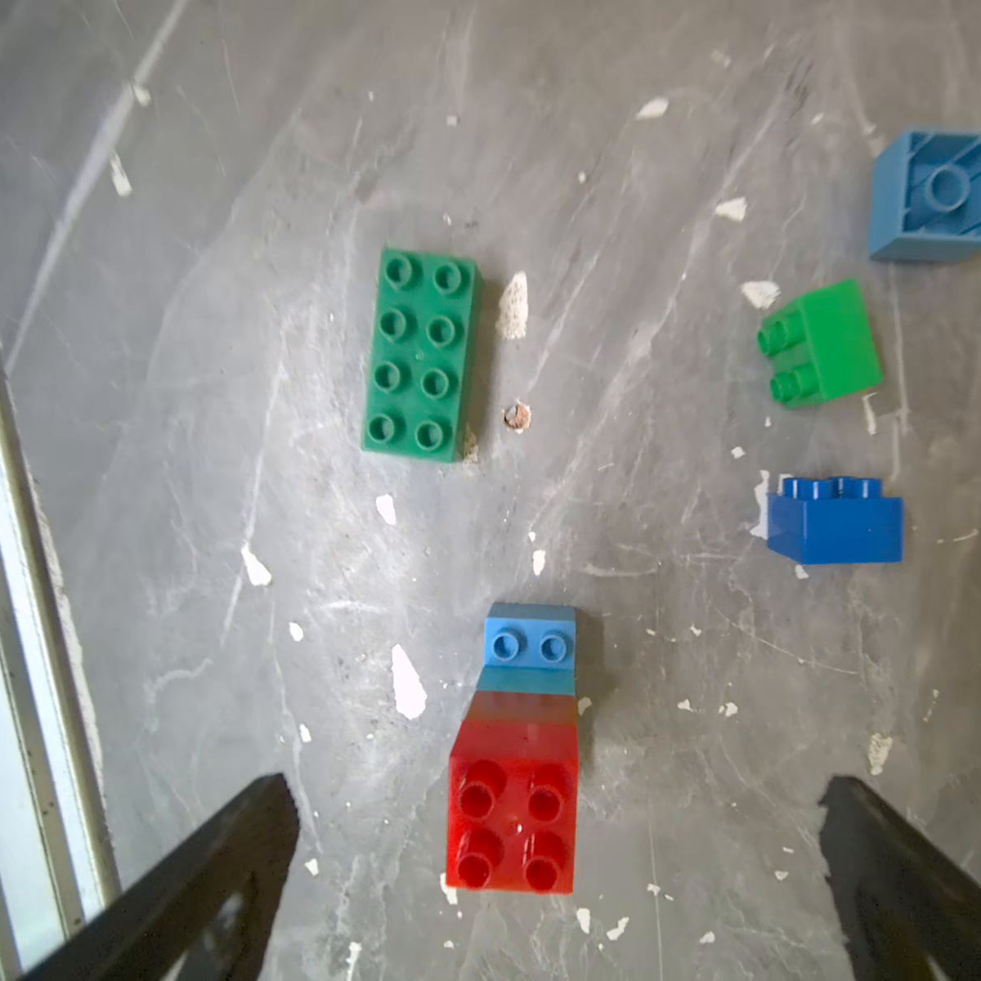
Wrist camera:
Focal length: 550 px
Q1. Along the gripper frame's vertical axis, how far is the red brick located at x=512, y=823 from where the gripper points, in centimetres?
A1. You'd move 3.8 cm down.

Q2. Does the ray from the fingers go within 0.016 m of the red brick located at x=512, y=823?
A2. No

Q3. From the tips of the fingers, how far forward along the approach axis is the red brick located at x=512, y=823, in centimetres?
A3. 2.3 cm in the pointing direction.

